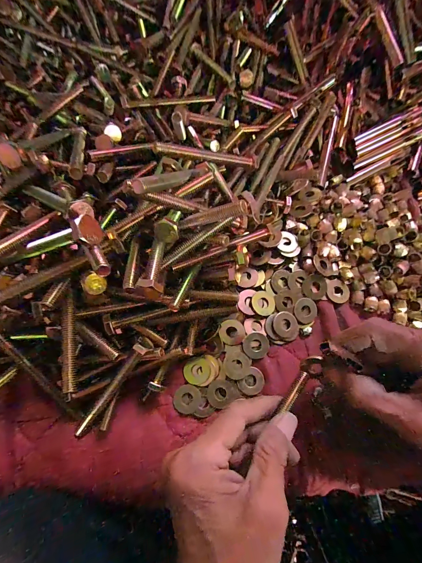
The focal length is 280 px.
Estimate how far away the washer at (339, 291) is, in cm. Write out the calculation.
Endpoints: (337, 279), (337, 304)
Physical size ~ 2.5 cm
Size in pixels = 304 - 279 = 25 px
Distance = focal length * physical size / size in pixels = 280 * 2.5 / 25 = 28.0 cm
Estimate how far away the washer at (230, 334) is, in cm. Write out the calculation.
Endpoints: (218, 332), (245, 332)
Physical size ~ 2.5 cm
Size in pixels = 245 - 218 = 27 px
Distance = focal length * physical size / size in pixels = 280 * 2.5 / 27 = 25.9 cm
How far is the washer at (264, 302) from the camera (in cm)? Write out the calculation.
Endpoints: (262, 290), (262, 316)
Physical size ~ 2.5 cm
Size in pixels = 316 - 290 = 26 px
Distance = focal length * physical size / size in pixels = 280 * 2.5 / 26 = 26.9 cm
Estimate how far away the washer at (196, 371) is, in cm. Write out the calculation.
Endpoints: (198, 356), (198, 386)
Physical size ~ 2.8 cm
Size in pixels = 386 - 356 = 30 px
Distance = focal length * physical size / size in pixels = 280 * 2.8 / 30 = 26.1 cm
